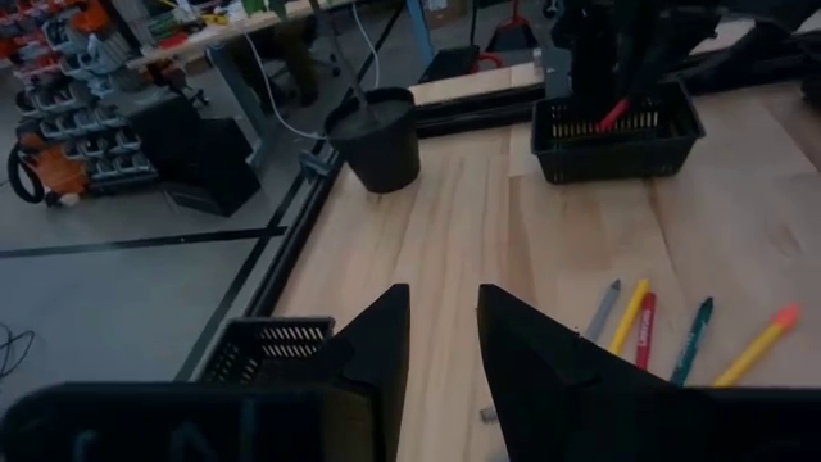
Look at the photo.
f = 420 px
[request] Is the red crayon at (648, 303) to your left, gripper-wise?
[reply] no
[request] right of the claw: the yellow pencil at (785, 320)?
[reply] yes
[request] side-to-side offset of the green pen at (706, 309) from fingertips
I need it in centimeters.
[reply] right 21.1
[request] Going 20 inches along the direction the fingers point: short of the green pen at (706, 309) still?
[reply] no
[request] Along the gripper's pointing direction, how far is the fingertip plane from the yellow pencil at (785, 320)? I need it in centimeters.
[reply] 15.6
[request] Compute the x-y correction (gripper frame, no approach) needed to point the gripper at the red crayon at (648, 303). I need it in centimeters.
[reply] right 17.6; down 10.7
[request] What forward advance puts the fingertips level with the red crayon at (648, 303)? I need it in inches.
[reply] 7.6
